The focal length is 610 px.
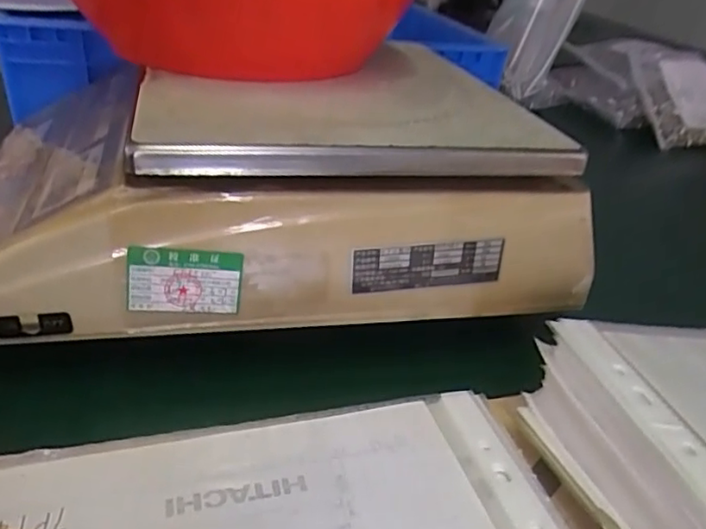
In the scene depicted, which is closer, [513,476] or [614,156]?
[513,476]

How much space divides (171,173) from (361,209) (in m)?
0.08

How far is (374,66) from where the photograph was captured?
0.38 m

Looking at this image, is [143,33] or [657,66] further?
[657,66]

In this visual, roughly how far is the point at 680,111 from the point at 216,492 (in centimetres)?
67.0

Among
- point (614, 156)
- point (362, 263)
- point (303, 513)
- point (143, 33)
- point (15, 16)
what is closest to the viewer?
point (303, 513)

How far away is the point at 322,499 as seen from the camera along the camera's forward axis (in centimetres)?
20.6

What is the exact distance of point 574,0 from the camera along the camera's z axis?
71.6 cm

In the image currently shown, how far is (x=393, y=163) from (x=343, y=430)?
0.12m

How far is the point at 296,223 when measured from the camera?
27.7cm

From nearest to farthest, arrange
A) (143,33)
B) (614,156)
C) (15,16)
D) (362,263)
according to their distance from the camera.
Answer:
1. (362,263)
2. (143,33)
3. (15,16)
4. (614,156)

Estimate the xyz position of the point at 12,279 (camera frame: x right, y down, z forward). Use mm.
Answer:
(-141, 6, 255)

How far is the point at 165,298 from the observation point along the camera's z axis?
27.1cm

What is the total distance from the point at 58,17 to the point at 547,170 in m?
0.35

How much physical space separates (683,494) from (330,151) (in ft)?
0.60

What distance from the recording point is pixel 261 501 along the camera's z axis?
204 millimetres

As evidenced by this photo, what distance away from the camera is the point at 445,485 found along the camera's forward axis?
0.696ft

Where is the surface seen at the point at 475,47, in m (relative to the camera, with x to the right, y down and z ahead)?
(0.099, -0.175, 0.510)

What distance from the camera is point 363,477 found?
215mm

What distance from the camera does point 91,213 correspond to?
0.25 metres

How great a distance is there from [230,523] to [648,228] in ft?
2.00

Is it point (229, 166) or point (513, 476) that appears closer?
point (513, 476)

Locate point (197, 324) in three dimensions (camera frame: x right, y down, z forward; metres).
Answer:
(-0.072, 0.028, 0.282)
